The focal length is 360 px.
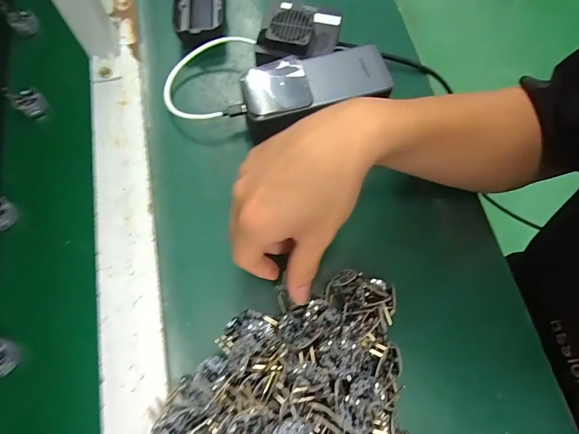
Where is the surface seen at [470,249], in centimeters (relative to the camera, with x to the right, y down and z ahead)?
(16.1, 2.9, 32.0)

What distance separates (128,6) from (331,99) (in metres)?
0.266

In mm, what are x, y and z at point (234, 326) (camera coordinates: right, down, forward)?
(-45, 89, 287)

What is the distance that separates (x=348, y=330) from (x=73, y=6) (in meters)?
0.368

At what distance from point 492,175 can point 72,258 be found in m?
0.417

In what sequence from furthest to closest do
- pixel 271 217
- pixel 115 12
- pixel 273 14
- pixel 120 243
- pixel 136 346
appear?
pixel 115 12, pixel 273 14, pixel 120 243, pixel 136 346, pixel 271 217

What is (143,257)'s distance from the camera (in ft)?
0.997

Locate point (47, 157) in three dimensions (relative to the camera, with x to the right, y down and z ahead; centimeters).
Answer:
(-25.6, -6.3, 37.3)

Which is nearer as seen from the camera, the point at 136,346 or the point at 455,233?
the point at 136,346

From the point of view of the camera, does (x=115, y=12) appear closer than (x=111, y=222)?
No

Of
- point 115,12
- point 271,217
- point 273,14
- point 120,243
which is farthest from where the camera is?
point 115,12

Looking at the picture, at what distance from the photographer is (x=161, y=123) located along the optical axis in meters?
0.348

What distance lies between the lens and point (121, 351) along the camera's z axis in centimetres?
27.9

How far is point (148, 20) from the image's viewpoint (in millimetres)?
376

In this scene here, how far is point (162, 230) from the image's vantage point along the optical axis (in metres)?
0.316

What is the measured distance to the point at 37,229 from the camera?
36.2 centimetres

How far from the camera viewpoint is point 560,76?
0.265 m

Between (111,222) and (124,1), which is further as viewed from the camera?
(124,1)

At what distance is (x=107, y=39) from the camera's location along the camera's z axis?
1.173ft

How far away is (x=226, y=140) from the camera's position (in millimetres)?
348

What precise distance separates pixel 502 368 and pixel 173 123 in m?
0.361

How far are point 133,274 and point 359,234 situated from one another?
20.4 cm

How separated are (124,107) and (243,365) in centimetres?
27.2
